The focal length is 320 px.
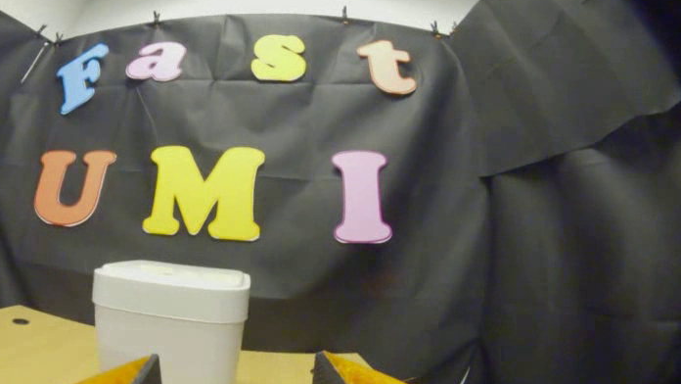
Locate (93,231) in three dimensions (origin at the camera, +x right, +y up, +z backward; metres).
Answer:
(-0.742, -0.126, -0.723)

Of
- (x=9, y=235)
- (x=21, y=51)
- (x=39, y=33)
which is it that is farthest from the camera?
(x=39, y=33)

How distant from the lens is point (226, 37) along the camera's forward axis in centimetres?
101.9

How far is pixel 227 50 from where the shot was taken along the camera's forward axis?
3.285ft

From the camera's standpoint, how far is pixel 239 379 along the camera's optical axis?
1.826 feet

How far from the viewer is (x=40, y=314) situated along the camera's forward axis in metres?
0.56

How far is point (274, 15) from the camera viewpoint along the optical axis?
108.0cm

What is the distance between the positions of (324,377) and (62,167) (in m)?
1.13

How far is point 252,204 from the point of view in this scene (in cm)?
87.5

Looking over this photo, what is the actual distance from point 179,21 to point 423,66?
100.3 centimetres

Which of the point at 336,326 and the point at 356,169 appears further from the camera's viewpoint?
the point at 356,169

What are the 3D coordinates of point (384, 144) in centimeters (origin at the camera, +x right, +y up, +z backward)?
(14.3, 16.7, -97.0)

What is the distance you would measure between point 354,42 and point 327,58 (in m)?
0.15

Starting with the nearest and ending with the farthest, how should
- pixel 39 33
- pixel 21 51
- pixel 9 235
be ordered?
pixel 9 235 < pixel 21 51 < pixel 39 33

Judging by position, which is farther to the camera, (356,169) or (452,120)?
(452,120)

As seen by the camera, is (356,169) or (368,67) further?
(368,67)

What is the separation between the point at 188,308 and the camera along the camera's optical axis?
0.30 m

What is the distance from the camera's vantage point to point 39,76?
78.8cm

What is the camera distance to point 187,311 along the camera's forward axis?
29.7 centimetres

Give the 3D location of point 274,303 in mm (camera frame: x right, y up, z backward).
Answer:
(-171, -350, -803)

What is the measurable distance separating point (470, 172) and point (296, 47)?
2.552 ft

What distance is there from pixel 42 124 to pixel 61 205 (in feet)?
1.40

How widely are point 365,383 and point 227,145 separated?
0.91 meters
